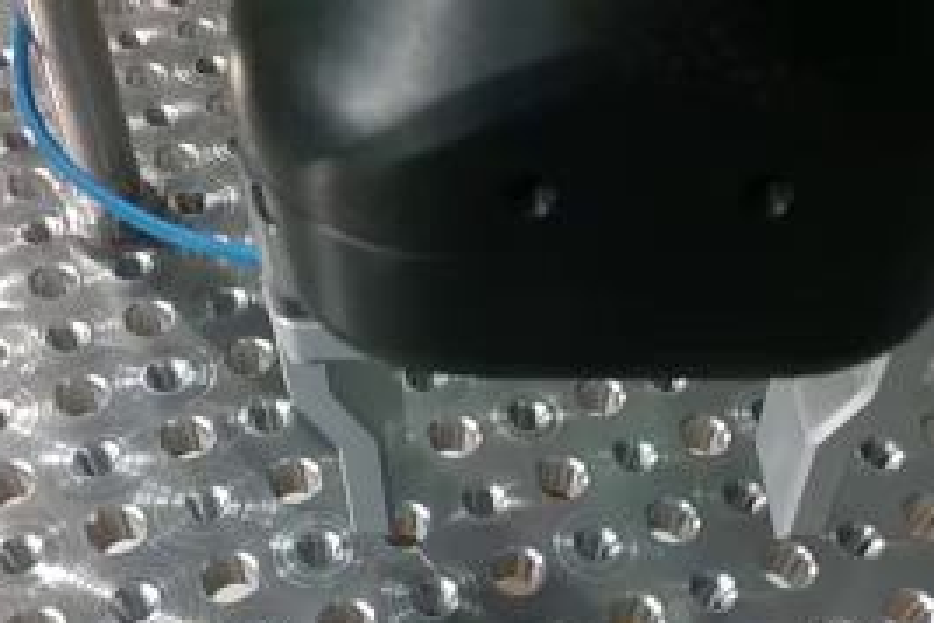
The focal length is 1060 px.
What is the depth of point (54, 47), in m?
0.173
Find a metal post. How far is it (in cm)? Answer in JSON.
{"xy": [71, 36], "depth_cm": 17.2}
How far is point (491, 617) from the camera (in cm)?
16.5
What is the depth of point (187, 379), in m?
0.187
